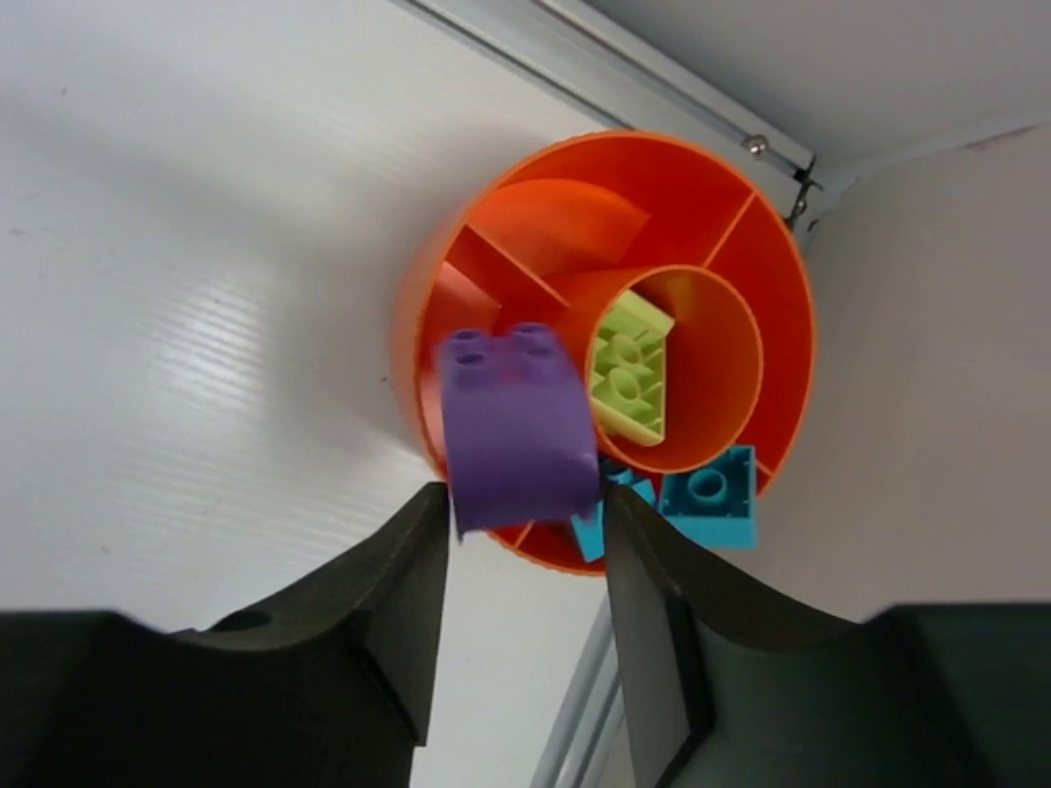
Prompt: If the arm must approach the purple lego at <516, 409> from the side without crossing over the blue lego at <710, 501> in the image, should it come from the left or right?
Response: left

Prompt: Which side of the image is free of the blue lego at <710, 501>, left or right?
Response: left

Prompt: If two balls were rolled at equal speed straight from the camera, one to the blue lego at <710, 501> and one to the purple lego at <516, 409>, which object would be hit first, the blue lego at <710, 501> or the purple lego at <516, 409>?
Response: the purple lego

